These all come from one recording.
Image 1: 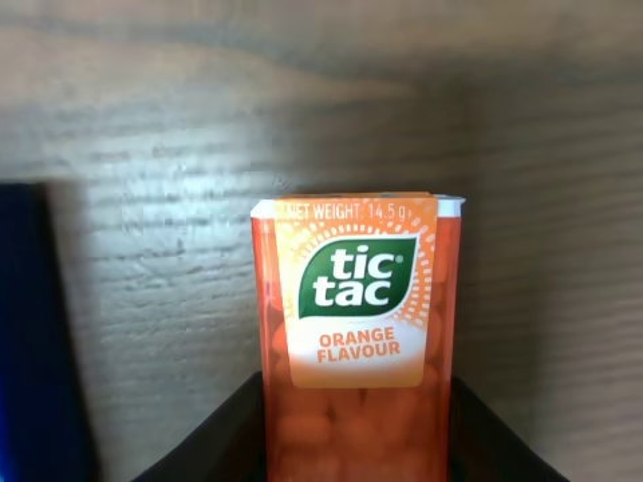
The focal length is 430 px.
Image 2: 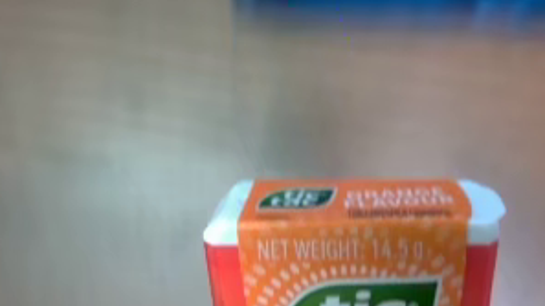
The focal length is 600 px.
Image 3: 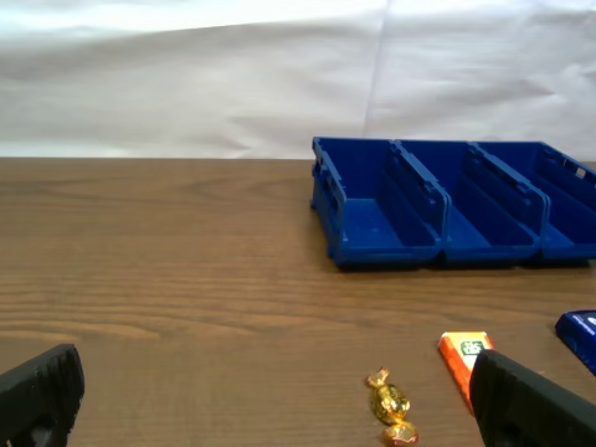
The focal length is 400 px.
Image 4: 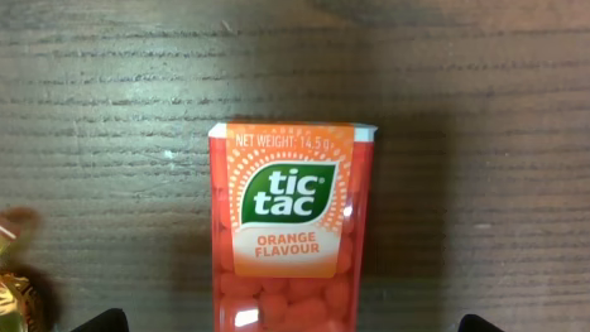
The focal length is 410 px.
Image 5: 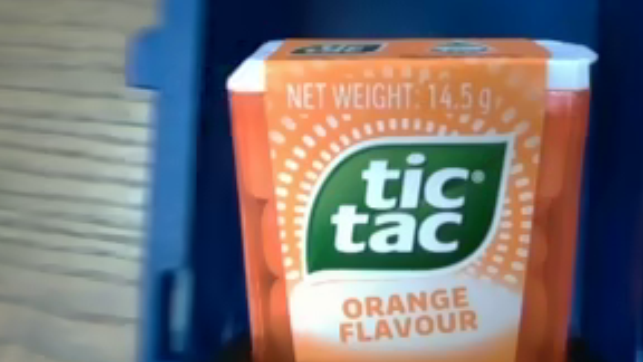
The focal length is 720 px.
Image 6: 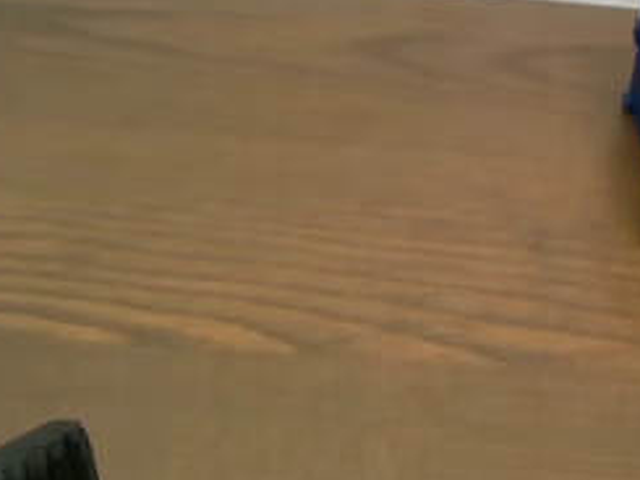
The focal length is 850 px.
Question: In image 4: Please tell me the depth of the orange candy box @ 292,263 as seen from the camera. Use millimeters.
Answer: roughly 97 millimeters

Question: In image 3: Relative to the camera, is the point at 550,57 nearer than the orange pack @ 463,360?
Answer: no

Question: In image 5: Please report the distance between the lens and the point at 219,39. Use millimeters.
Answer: roughly 124 millimeters

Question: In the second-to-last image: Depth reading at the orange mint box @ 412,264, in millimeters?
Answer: roughly 81 millimeters

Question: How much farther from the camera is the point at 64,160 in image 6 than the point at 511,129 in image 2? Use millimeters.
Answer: 161 millimeters

